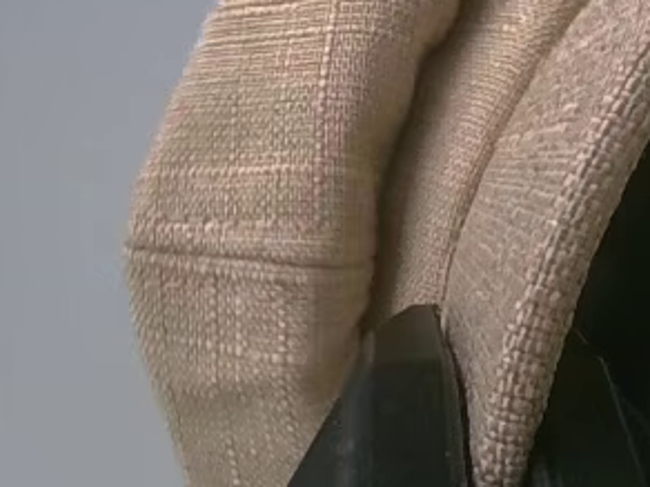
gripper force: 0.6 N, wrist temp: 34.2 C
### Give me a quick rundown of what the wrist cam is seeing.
A folded piece of tan woven fabric fills most of the view, with a seam running across the left fold. Dark gripper parts are at the bottom, touching or very near the cloth. The background on the left is plain grey.

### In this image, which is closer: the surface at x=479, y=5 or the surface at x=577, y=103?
surface at x=577, y=103

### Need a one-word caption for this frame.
Cloth

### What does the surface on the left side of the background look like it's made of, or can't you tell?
It's a smooth, plain grey surface, but the material can't be made out.

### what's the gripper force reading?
0.6 N

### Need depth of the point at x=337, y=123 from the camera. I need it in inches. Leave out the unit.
4

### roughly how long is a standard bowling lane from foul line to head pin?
It's 60 feet, or about 18.3 metres.

